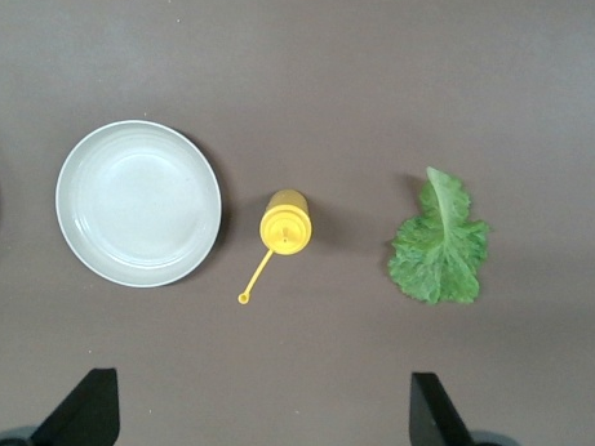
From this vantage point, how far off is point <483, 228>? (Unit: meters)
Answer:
0.583 meters
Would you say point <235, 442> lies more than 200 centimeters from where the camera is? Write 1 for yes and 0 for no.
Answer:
0
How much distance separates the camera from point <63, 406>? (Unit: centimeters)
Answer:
12.8 centimeters
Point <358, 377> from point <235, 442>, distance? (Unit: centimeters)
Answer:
18.5 centimeters
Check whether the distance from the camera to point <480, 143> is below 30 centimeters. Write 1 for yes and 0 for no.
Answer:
0
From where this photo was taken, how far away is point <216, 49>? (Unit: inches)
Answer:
22.6 inches
